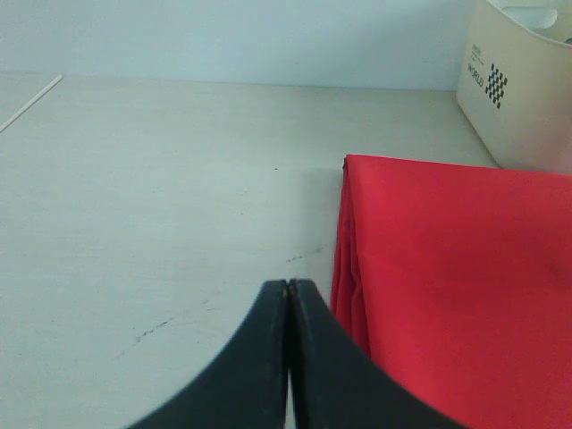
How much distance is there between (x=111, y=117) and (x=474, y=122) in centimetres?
44.1

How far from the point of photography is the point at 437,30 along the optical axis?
56.3cm

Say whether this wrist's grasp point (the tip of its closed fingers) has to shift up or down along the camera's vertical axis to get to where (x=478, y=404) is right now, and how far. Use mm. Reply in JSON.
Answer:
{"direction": "down", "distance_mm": 91}

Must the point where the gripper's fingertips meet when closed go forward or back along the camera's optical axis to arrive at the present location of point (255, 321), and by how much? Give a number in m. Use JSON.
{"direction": "back", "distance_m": 0.028}

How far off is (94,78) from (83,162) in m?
0.22

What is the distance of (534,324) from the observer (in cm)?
30.5

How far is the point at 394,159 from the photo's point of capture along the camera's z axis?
434mm

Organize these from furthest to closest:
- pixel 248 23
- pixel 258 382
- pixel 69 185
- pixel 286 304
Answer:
1. pixel 248 23
2. pixel 69 185
3. pixel 286 304
4. pixel 258 382

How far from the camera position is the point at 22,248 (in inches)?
14.76

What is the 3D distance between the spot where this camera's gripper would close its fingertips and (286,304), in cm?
2.1

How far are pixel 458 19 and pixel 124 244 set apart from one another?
1.548 ft

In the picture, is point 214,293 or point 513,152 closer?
point 214,293

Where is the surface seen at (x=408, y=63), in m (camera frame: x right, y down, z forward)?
(0.168, -0.176, 0.595)

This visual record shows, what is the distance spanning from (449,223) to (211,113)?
326 mm

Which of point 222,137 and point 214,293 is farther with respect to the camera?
point 222,137

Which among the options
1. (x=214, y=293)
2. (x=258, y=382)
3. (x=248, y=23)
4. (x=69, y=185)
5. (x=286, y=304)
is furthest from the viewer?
(x=248, y=23)

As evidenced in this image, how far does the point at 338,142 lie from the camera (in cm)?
51.5

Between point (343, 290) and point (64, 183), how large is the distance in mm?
299

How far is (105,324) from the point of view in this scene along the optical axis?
318 millimetres

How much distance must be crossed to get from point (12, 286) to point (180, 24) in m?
0.39

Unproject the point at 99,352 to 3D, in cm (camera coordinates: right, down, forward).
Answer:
(-12.5, 10.7, 30.1)

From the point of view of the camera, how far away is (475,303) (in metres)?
0.32

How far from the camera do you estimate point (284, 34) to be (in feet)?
1.90

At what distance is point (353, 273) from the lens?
0.34 metres

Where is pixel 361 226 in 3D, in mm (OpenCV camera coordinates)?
(63, 26, 360)

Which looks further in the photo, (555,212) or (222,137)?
(222,137)

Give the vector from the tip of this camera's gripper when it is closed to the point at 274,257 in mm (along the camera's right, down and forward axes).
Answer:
(-10, 21, 251)
